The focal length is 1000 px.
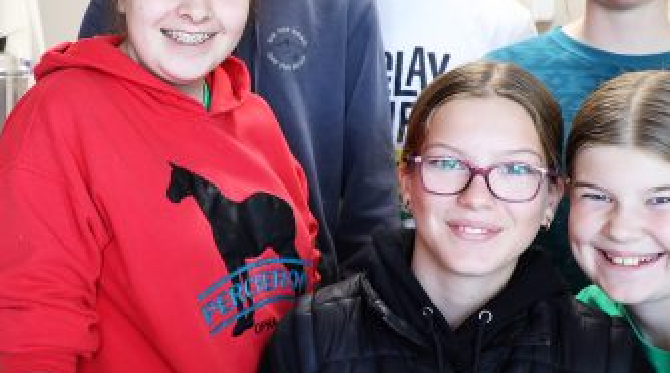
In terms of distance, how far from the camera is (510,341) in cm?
126

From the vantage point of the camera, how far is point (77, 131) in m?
1.18

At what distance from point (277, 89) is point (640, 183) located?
628mm

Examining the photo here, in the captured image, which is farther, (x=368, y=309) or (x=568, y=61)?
(x=568, y=61)

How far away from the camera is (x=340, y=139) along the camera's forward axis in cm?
175

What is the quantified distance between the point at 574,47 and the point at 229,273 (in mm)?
800

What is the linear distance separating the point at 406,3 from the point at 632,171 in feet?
3.28

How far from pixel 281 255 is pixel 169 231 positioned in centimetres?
19

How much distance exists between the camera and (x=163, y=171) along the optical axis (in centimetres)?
123

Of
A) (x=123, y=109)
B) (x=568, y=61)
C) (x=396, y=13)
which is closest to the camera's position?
(x=123, y=109)

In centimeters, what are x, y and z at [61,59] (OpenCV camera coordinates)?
(-35, -17, 125)

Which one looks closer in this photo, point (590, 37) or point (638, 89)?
point (638, 89)

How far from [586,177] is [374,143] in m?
0.49

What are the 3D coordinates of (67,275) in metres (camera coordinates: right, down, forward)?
(-0.31, 0.10, 1.13)

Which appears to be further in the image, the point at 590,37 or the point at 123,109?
the point at 590,37

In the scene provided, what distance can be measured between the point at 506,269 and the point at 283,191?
307 millimetres

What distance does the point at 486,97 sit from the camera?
1307mm

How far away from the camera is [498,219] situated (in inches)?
50.1

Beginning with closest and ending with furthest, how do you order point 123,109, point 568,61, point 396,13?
point 123,109, point 568,61, point 396,13

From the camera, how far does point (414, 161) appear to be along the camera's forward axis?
133 centimetres

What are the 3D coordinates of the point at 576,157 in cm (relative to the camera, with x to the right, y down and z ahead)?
(30, -4, 136)

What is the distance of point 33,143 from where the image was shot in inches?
45.6

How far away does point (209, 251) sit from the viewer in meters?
1.24
